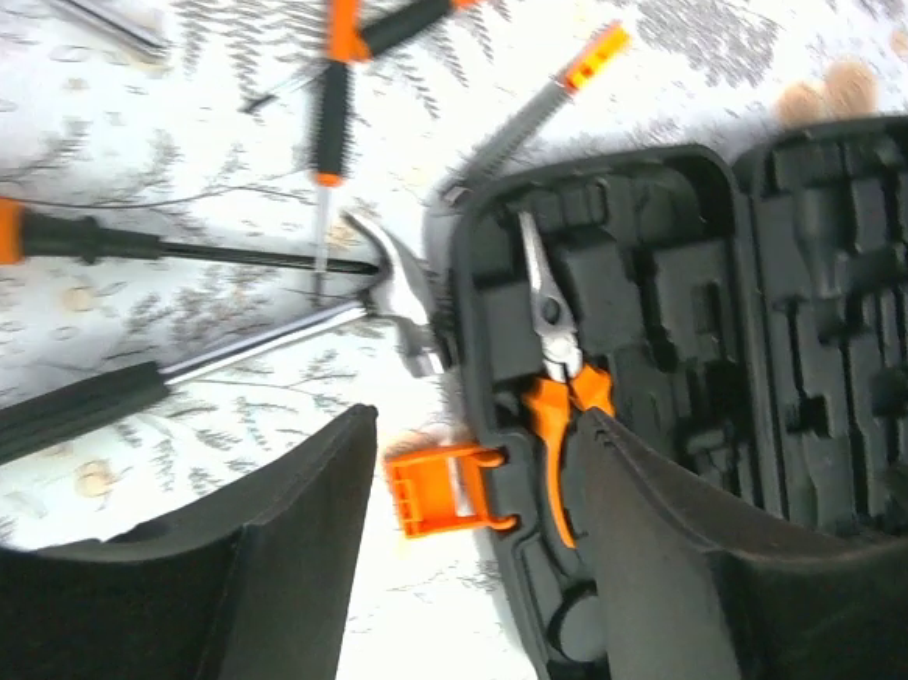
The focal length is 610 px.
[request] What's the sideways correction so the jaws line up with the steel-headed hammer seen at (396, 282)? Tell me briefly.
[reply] Taken left-right from the claw, the steel-headed hammer seen at (396, 282) is located 0.033 meters left.
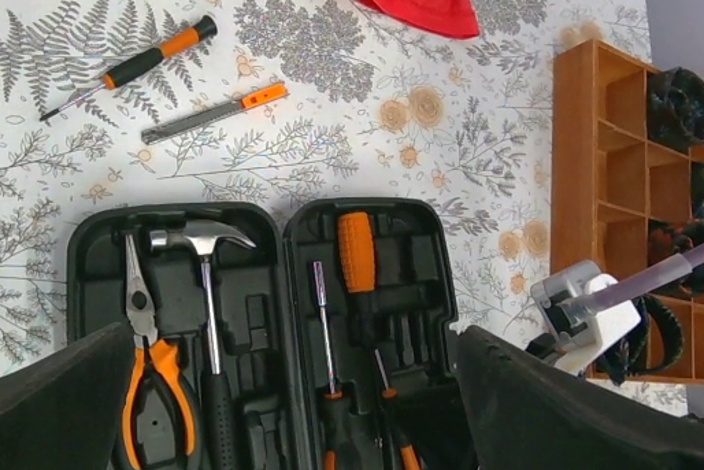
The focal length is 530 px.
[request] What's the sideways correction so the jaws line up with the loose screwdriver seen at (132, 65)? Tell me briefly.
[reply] Taken left-right from the claw, the loose screwdriver seen at (132, 65) is located 0.115 meters left.
